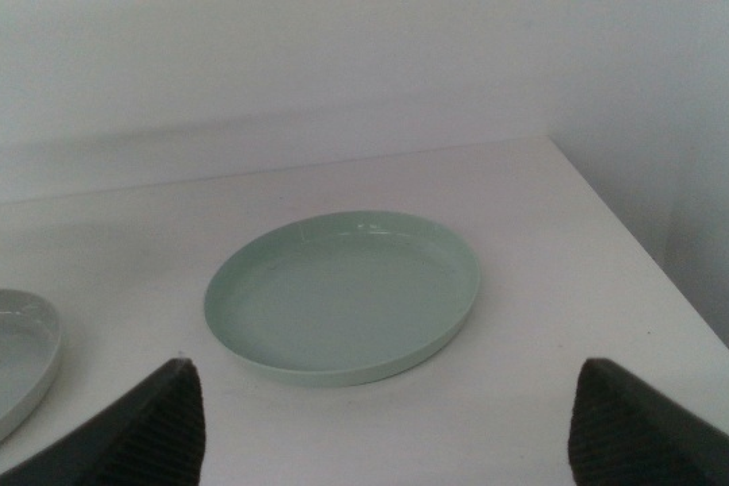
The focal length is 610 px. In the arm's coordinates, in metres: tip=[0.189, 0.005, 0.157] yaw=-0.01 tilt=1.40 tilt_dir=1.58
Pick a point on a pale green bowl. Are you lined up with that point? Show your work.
Pale green bowl: at (344, 296)
Spot straight below the gripper: below the image
Error right in the image ≈ -0.029 m
Error up in the image ≈ 0.264 m
Image right, in the arm's axes = (cos(yaw), sin(yaw)) = (cos(-0.01), sin(-0.01)) = (1.000, -0.010)
Image up, in the arm's axes = (-sin(yaw), cos(yaw)) = (0.010, 1.000)
Move = error right × image right + error up × image up = -0.029 × (1.000, -0.010) + 0.264 × (0.010, 1.000) = (-0.026, 0.264) m
New position = tip + move = (0.189, 0.005) + (-0.026, 0.264) = (0.163, 0.269) m
Length of the move = √((-0.026)² + 0.264²) = 0.265 m
Lined up (within 0.02 m)? 0.265 ≥ 0.02, so no
